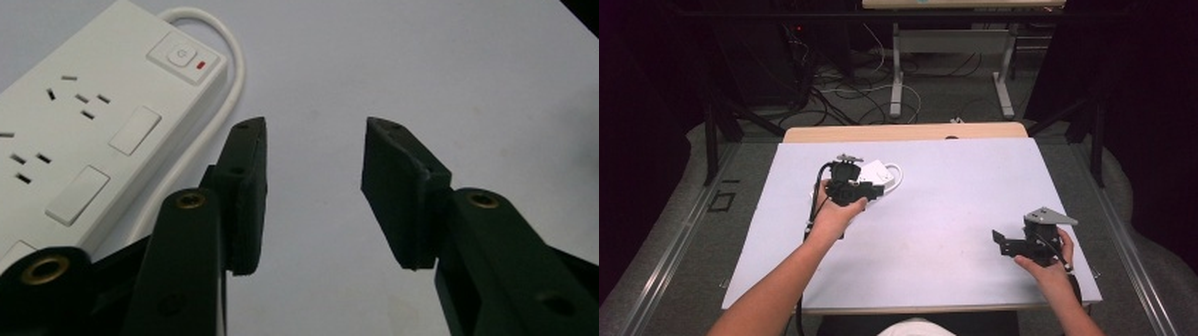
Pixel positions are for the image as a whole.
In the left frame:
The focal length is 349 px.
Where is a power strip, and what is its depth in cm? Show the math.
Position in the image: (72, 136)
Edges: (5, 92), (112, 226)
Size in pixels = sqrt((112 - 5)**2 + (226 - 92)**2) = 171 px
Physical size ~ 9.4 cm
Depth = focal length * physical size / size in pixels = 349 * 9.4 / 171 = 19.2 cm
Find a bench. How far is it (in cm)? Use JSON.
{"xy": [433, 48], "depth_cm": 32.3}
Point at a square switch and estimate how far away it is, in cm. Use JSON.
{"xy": [180, 55], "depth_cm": 22.0}
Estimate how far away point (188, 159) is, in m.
0.203
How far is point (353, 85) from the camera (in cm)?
27.9
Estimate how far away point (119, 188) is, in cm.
17.9
